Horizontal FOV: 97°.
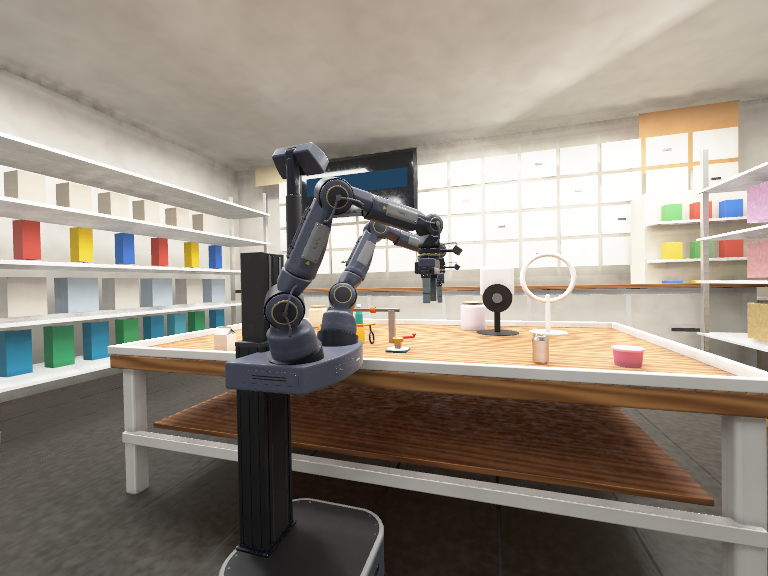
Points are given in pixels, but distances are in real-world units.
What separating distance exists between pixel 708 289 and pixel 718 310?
0.38 meters

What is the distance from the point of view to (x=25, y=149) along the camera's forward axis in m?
2.63

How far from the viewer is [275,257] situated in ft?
4.00

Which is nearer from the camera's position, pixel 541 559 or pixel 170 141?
pixel 541 559

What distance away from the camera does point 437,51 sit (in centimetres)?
344.7

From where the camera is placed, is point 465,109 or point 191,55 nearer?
point 191,55

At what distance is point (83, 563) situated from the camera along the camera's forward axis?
144.3cm

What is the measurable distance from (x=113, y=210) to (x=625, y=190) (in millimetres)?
6101

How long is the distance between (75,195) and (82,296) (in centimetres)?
92.5

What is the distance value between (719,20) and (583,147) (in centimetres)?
171.0

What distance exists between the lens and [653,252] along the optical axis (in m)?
4.15

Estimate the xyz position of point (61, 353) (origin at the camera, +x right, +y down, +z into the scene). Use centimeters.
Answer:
(-285.9, 58.1, 301.7)

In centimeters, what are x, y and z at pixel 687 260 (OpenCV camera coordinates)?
(351.9, -31.9, 394.6)

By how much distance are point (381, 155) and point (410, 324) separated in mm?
3592

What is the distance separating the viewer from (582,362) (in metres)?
1.49

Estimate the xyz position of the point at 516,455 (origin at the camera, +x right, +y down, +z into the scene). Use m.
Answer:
(0.602, 0.761, 1.546)

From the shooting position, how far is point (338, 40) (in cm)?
326.4

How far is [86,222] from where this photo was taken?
3258 mm

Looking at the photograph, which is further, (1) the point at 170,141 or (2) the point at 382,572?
(1) the point at 170,141

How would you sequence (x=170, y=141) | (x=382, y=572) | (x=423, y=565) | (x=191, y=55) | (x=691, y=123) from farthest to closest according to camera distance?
(x=170, y=141)
(x=691, y=123)
(x=191, y=55)
(x=423, y=565)
(x=382, y=572)

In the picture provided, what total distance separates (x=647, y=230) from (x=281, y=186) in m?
5.56

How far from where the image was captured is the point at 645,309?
392.9cm

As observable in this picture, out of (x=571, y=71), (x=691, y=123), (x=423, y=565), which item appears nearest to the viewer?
(x=423, y=565)
